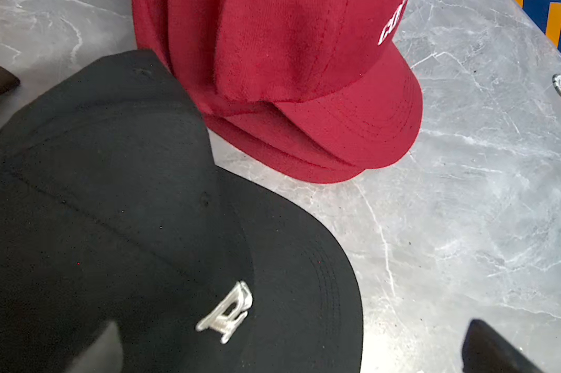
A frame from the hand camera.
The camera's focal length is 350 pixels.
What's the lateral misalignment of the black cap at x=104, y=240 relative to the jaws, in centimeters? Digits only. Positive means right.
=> -6.7
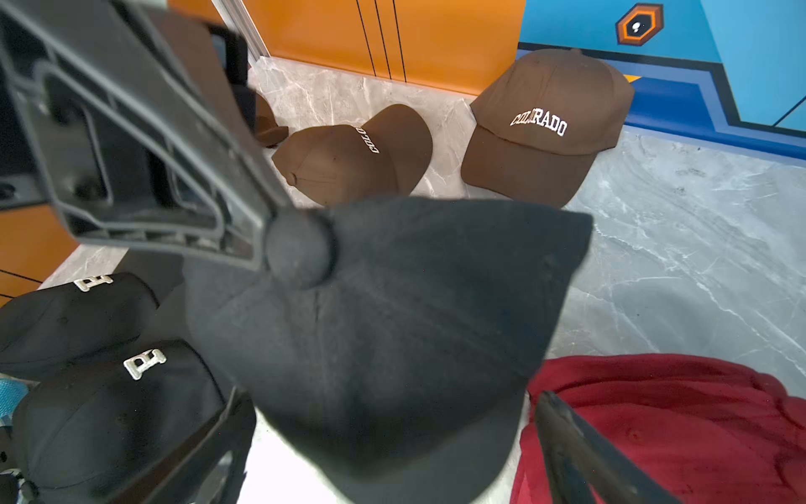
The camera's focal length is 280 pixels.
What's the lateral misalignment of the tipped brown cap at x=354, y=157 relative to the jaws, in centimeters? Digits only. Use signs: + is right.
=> -5.5
